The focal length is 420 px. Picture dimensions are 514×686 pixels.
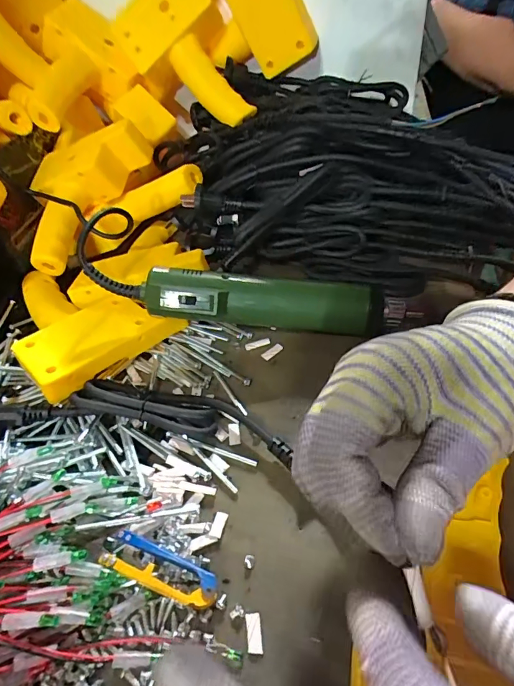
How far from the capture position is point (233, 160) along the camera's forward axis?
16.00 inches

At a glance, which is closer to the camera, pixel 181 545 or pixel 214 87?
pixel 181 545

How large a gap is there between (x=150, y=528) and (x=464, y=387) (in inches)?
7.85

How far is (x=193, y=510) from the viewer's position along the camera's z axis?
0.863ft

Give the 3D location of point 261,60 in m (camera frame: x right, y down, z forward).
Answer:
(0.004, -0.293, 0.437)

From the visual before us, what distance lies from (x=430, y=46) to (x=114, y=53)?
0.34m

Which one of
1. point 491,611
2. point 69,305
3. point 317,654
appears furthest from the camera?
point 69,305

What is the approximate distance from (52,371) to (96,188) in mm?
214

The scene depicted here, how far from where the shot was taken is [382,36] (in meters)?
0.46

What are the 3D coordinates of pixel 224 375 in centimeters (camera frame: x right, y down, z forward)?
(-2.6, 2.6, 33.7)

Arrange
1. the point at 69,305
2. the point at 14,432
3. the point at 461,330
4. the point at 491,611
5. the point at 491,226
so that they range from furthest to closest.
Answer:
the point at 491,226, the point at 69,305, the point at 14,432, the point at 461,330, the point at 491,611

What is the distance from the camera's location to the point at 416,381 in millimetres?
167

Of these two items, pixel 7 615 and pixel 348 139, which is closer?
pixel 7 615

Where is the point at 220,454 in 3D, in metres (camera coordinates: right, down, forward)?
(-0.025, 0.077, 0.288)

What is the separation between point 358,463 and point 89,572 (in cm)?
16.6

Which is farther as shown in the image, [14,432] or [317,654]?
[14,432]

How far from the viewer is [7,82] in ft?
1.42

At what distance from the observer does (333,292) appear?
33.0 centimetres

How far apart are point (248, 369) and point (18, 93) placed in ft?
1.21

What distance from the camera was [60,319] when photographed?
345 millimetres

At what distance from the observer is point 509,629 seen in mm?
137

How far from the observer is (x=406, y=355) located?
170 millimetres

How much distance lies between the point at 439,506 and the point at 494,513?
8.3cm
